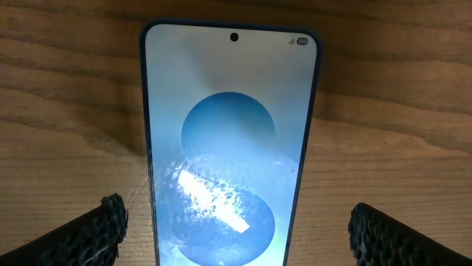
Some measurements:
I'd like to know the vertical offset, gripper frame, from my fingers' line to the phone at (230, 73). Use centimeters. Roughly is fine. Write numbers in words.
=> up five centimetres
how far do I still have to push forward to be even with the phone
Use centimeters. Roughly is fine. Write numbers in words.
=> three centimetres
